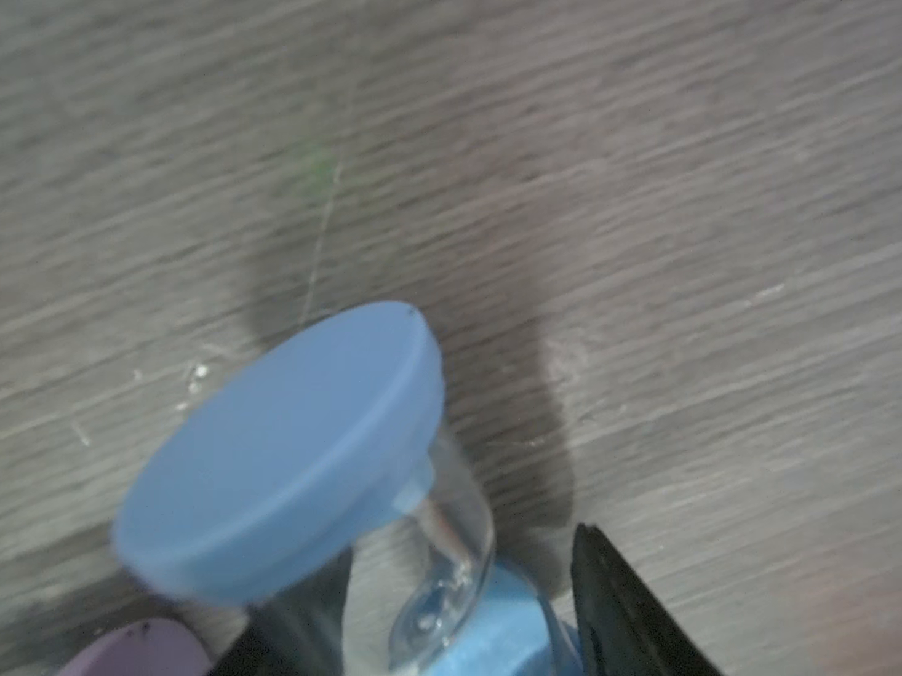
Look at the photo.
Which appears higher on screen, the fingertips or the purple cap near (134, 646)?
The fingertips
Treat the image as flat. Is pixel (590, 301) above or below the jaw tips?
Above
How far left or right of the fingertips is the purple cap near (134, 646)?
Left: 2.9 in
